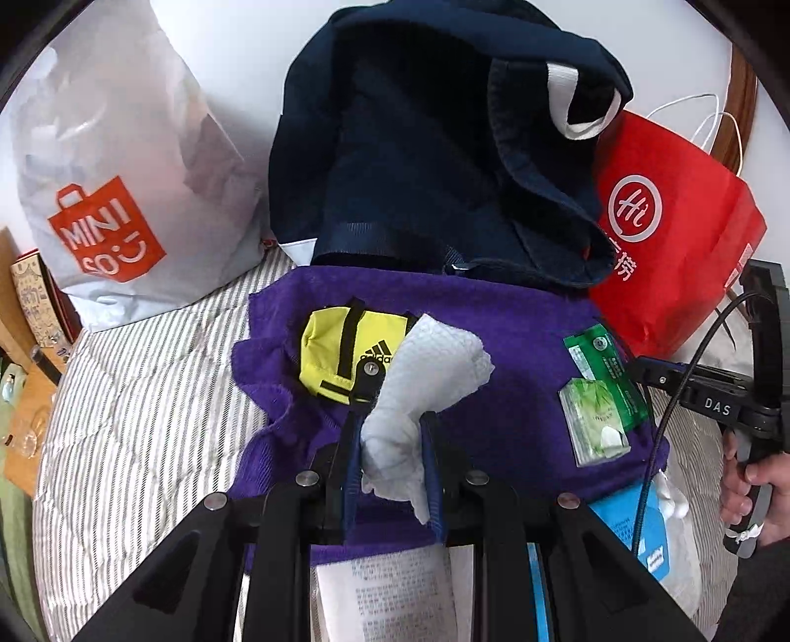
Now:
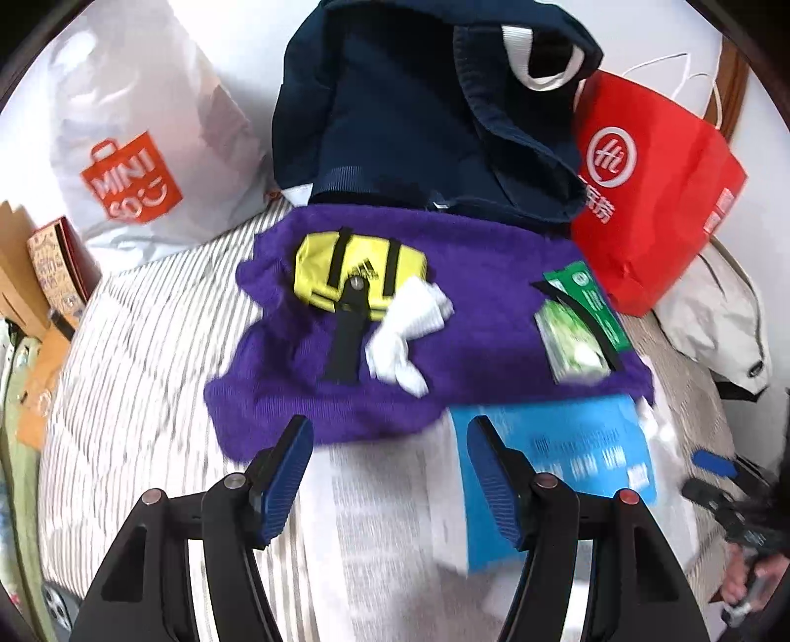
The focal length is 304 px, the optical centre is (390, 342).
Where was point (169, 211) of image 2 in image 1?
[150, 270]
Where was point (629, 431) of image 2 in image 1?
[650, 518]
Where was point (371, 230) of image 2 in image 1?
[384, 302]
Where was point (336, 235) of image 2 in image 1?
[346, 310]
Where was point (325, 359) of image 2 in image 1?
hidden
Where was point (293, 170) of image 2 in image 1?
[292, 220]
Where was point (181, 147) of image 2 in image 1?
[161, 195]
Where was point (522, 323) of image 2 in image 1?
[546, 404]
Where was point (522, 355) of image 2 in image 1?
[545, 441]
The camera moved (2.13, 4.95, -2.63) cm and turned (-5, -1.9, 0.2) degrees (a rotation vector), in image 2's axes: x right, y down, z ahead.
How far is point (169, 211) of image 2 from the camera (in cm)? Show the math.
In image 1: (150, 270)
Lens distortion: too large to triangulate
Depth ≈ 21.1 cm
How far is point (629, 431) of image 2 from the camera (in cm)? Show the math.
In image 1: (650, 518)
Lens distortion: too large to triangulate
Depth ≈ 15.3 cm
